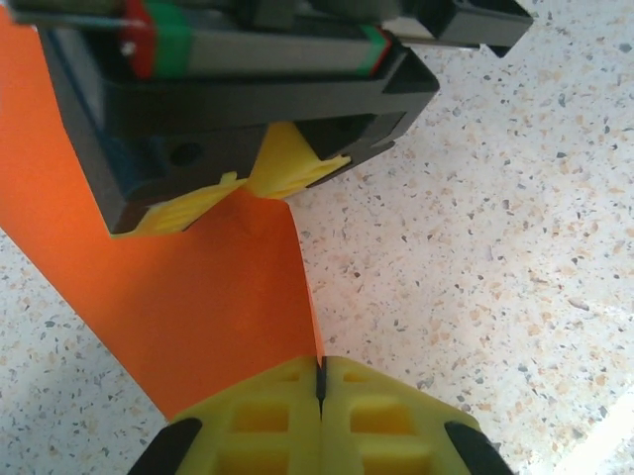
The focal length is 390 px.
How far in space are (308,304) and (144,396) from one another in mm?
77

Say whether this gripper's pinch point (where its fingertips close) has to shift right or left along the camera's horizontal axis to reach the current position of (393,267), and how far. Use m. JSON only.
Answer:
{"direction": "right", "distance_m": 0.027}

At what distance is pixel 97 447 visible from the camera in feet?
0.505

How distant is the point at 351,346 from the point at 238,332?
0.143ft

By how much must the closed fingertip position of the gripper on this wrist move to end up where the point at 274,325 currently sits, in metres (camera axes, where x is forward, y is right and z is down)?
(0.053, -0.017, -0.001)

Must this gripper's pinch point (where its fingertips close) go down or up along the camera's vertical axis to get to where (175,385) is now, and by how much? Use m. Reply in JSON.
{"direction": "down", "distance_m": 0.024}

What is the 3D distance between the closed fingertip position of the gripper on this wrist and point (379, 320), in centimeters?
5.1

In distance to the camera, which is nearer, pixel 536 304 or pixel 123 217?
pixel 123 217

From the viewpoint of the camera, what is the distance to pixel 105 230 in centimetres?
16.4

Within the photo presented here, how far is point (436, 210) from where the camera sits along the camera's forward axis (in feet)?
0.468

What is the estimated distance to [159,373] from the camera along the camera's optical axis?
0.154 meters

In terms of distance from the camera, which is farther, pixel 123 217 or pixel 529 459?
pixel 529 459

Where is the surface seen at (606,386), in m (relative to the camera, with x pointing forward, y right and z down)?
(0.120, 0.091, 0.047)

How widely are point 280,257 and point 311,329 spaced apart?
3.0cm

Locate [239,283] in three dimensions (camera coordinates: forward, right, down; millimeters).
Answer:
(151, -30, 18)

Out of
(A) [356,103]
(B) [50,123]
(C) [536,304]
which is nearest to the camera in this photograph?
(A) [356,103]

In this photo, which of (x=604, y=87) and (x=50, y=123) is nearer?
(x=604, y=87)

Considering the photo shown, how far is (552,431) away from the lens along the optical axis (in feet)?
0.396

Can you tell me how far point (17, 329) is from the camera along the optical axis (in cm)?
17.4

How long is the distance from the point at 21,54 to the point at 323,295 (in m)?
0.175

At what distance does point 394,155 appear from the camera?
5.93 inches

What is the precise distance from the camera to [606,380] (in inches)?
4.73

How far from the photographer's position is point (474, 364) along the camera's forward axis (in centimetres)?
13.0

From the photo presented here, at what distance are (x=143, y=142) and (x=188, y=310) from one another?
0.327 feet

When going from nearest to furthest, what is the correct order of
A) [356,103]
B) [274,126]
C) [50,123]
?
[356,103] → [274,126] → [50,123]

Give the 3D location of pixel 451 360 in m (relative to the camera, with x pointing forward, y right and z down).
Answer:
(0.131, 0.046, 0.042)

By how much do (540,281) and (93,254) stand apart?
0.572 feet
